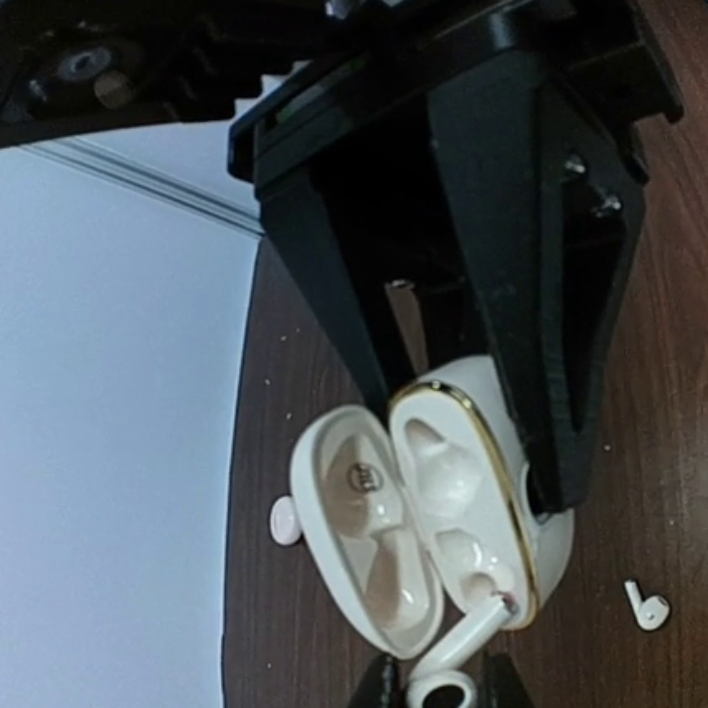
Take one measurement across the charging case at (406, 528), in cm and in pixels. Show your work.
Physical size ≈ 4.2 cm
Edge pixels: (320, 569), (527, 472)
Size in pixels = sqrt((527 - 320)^2 + (569 - 472)^2) = 229 px
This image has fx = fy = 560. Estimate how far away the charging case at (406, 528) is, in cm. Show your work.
Depth = focal length * physical size / size in pixels = 560 * 4.2 / 229 = 10.3 cm
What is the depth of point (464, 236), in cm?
8.9
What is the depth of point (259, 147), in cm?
11.4
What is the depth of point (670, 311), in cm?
30.4
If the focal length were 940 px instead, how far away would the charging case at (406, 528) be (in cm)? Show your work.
Depth = focal length * physical size / size in pixels = 940 * 4.2 / 229 = 17.2 cm
